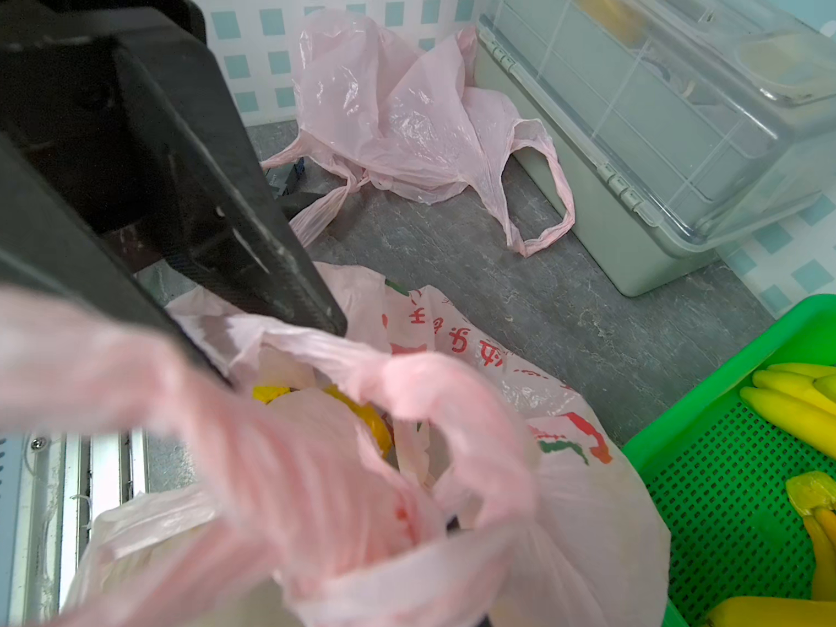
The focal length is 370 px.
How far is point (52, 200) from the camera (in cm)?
6.2
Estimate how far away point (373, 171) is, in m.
0.46
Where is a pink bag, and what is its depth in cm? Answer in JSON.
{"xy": [399, 125], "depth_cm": 49.1}
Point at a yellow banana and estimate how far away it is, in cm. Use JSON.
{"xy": [787, 382], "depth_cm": 38.1}
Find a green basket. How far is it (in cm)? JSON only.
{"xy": [714, 462], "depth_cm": 37.0}
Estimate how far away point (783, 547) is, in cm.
33.9
